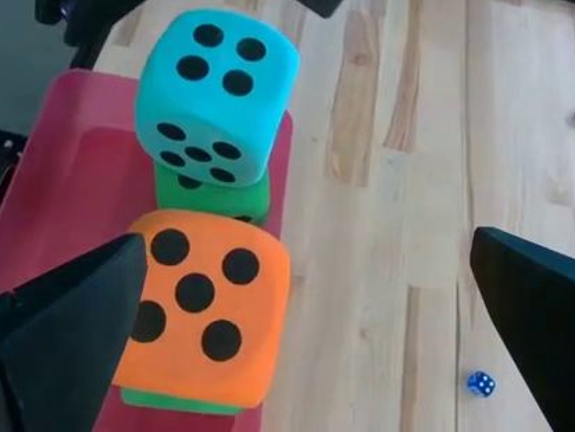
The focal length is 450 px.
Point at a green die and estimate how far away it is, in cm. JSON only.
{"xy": [240, 203], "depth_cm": 30.6}
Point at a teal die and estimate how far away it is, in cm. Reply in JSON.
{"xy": [218, 75], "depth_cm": 24.4}
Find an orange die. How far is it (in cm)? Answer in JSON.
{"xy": [203, 343], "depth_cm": 18.7}
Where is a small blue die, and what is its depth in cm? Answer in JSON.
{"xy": [481, 384], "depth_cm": 34.7}
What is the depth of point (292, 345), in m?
0.35
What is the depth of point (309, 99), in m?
0.45
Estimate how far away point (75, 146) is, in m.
0.38
